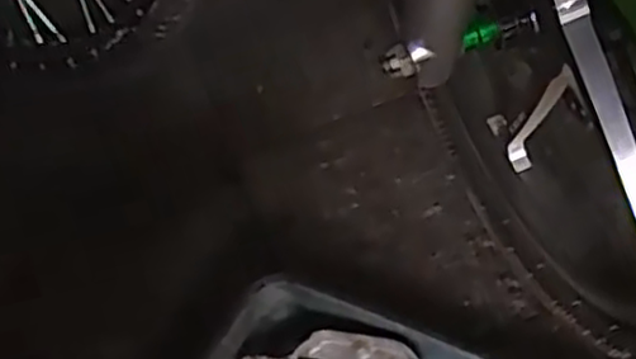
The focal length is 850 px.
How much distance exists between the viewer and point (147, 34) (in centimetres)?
88.8

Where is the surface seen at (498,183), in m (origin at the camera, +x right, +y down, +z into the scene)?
(0.161, 0.004, 0.743)

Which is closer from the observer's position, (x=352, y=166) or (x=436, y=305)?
(x=436, y=305)

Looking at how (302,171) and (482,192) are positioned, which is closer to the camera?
(482,192)

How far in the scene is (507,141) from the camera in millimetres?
726

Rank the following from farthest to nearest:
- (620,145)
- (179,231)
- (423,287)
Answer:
(179,231) → (423,287) → (620,145)

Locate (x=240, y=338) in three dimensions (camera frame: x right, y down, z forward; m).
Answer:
(-0.061, 0.128, 0.716)

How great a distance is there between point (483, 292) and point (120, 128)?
44.8cm

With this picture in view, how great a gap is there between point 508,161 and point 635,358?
23.5 cm

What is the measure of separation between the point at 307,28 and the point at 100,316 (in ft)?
1.312

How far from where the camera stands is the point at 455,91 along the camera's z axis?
31.13 inches

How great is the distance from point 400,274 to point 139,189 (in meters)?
0.280

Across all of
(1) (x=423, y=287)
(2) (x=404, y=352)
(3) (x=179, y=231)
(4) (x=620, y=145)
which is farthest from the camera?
(3) (x=179, y=231)

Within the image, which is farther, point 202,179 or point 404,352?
point 202,179

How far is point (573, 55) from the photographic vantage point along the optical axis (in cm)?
52.7

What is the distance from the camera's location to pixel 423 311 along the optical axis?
29.15 inches

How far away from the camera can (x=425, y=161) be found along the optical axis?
0.843 metres

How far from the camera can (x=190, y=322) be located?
75.5cm

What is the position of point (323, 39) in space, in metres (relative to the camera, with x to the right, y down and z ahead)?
(0.007, -0.158, 0.965)

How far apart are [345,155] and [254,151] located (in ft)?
0.297

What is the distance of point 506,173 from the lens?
0.738 meters

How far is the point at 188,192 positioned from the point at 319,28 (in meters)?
0.255

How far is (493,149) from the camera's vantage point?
0.748 m
